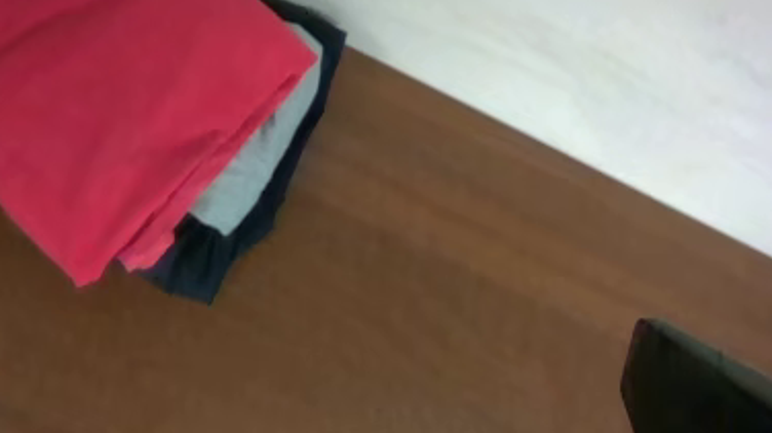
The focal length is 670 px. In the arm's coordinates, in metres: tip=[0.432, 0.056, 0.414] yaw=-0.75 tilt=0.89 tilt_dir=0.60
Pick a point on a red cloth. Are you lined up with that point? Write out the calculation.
Red cloth: at (93, 87)
Going straight down, the gripper lands at: (144, 398)
Error right in the picture ~ -0.059 m
Error up in the picture ~ 0.191 m
Picture right, in the arm's axes = (cos(yaw), sin(yaw)) = (cos(-0.75), sin(-0.75)) = (0.732, -0.682)
Picture up, in the arm's axes = (-sin(yaw), cos(yaw)) = (0.682, 0.732)
Move = error right * picture right + error up * picture up = -0.059 * (0.732, -0.682) + 0.191 * (0.682, 0.732) = (0.087, 0.180) m
Goal = tip + move = (0.432, 0.056) + (0.087, 0.180) = (0.519, 0.236) m
Length of the move = sqrt(0.087**2 + 0.180**2) = 0.200 m
Lined up (within 0.02 m)? 0.200 >= 0.02, so no
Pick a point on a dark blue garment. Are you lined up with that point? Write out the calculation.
Dark blue garment: at (189, 271)
Going straight down, the gripper lands at: (144, 398)
Error right in the picture ~ 0.021 m
Error up in the picture ~ 0.087 m
Picture right, in the arm's axes = (cos(yaw), sin(yaw)) = (cos(-0.75), sin(-0.75)) = (0.732, -0.682)
Picture up, in the arm's axes = (-sin(yaw), cos(yaw)) = (0.682, 0.732)
Move = error right * picture right + error up * picture up = 0.021 * (0.732, -0.682) + 0.087 * (0.682, 0.732) = (0.075, 0.049) m
Goal = tip + move = (0.432, 0.056) + (0.075, 0.049) = (0.507, 0.105) m
Length of the move = sqrt(0.075**2 + 0.049**2) = 0.090 m
Lined up (within 0.02 m)? 0.090 >= 0.02, so no
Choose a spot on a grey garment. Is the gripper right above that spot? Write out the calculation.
Grey garment: at (230, 195)
Going straight down, the gripper lands at: (144, 398)
Error right in the picture ~ 0.042 m
Error up in the picture ~ 0.133 m
Picture right, in the arm's axes = (cos(yaw), sin(yaw)) = (cos(-0.75), sin(-0.75)) = (0.732, -0.682)
Picture up, in the arm's axes = (-sin(yaw), cos(yaw)) = (0.682, 0.732)
Move = error right * picture right + error up * picture up = 0.042 * (0.732, -0.682) + 0.133 * (0.682, 0.732) = (0.121, 0.069) m
Goal = tip + move = (0.432, 0.056) + (0.121, 0.069) = (0.553, 0.125) m
Length of the move = sqrt(0.121**2 + 0.069**2) = 0.139 m
Lined up (within 0.02 m)? 0.139 >= 0.02, so no
